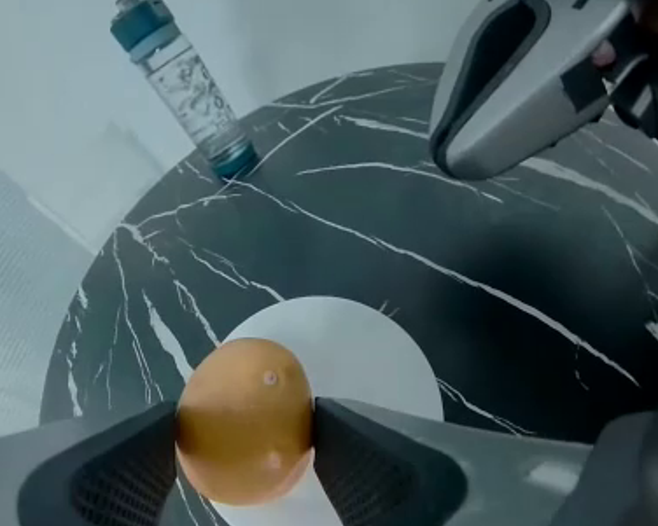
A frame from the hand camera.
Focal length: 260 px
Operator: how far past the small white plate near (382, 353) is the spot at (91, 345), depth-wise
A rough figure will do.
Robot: 7 cm
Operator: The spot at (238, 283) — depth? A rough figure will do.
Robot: 22 cm
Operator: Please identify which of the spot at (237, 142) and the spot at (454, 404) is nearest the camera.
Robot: the spot at (454, 404)
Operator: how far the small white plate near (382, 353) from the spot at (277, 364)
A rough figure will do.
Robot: 8 cm
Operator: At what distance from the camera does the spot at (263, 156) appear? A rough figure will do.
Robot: 35 cm
